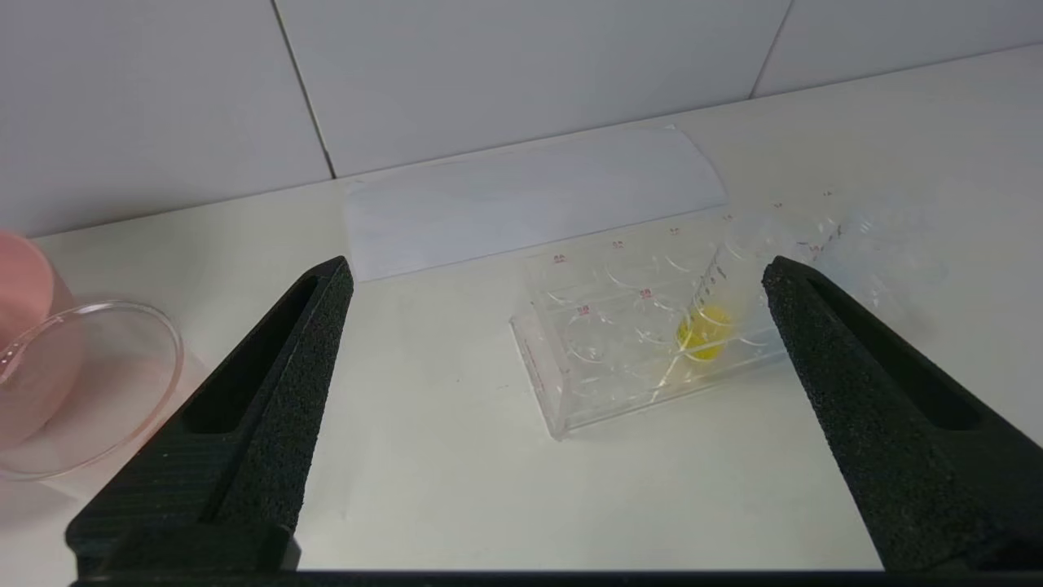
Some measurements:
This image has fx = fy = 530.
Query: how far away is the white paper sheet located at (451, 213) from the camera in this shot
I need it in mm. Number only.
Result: 409
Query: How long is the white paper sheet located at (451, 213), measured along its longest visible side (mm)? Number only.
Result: 304
